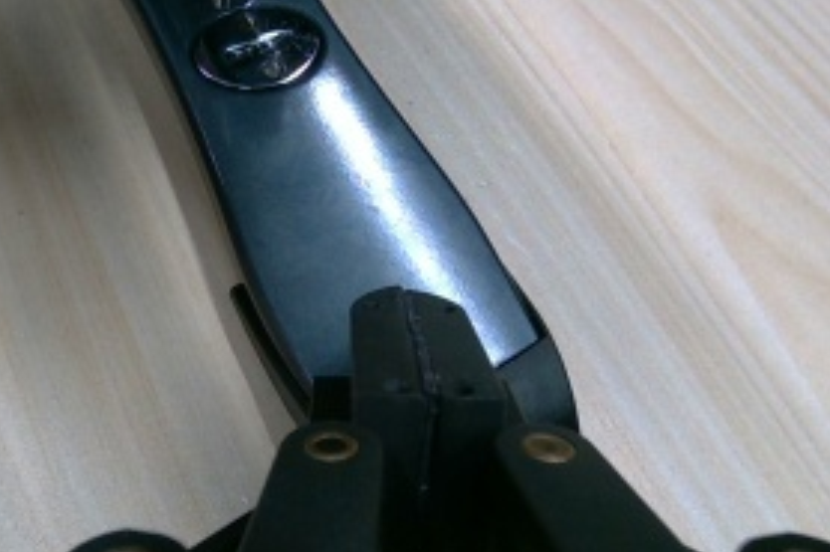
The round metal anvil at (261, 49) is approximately 1.0 inches in width.
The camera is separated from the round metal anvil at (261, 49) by 5.4 inches.
